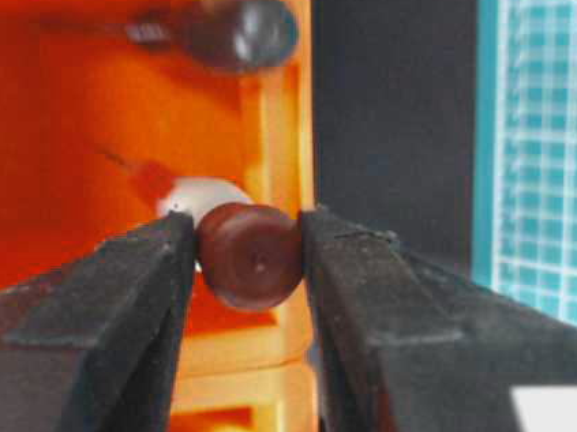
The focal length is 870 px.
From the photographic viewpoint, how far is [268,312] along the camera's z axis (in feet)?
0.75

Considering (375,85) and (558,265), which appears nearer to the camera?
(558,265)

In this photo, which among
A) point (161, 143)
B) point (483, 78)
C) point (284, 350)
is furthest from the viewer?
point (483, 78)

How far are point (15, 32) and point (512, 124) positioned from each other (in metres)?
0.19

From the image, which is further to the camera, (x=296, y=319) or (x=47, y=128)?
(x=47, y=128)

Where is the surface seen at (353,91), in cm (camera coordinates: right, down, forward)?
(2.9, -5.6, 38.9)

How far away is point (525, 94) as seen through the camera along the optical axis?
32.8 centimetres

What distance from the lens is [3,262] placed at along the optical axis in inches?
11.68

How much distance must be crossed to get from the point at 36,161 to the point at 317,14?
0.479 feet

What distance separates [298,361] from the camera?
0.23m

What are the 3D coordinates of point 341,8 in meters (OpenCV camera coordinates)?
(0.024, -0.092, 0.385)

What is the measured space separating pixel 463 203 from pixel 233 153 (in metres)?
0.13

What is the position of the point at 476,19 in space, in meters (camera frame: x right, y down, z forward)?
(0.073, -0.076, 0.338)

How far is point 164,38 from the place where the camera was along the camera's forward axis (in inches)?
8.47

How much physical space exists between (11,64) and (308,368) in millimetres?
174

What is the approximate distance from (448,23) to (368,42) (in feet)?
0.14

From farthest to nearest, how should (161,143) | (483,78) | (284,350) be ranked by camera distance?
(483,78) > (161,143) > (284,350)

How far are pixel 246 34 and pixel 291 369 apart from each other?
0.09 m

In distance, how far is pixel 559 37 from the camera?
314 millimetres

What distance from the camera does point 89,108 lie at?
0.32 meters

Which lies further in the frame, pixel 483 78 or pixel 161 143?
pixel 483 78

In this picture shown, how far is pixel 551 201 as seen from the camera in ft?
1.08

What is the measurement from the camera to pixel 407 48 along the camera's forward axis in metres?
0.36
